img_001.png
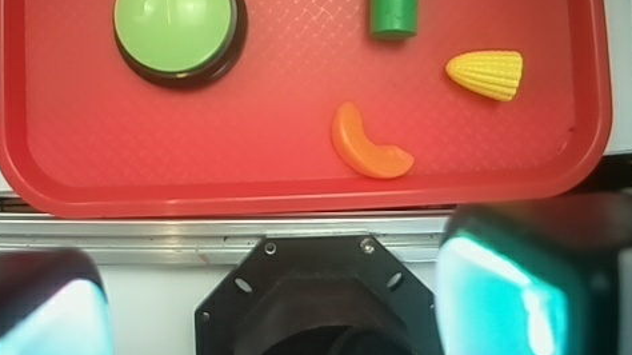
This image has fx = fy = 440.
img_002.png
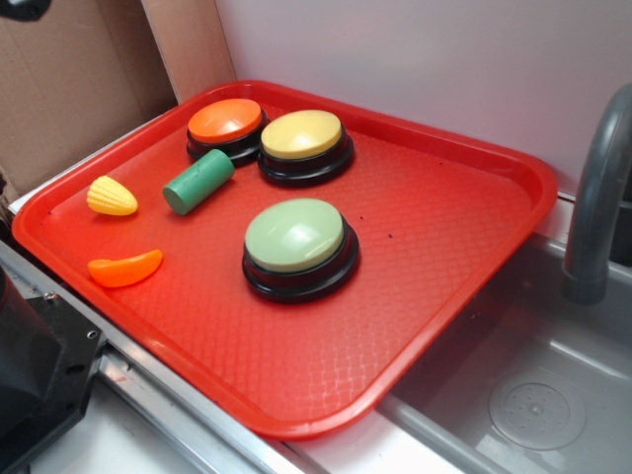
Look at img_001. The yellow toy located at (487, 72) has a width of 2.9 cm.
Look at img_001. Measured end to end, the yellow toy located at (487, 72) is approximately 4.4 cm.
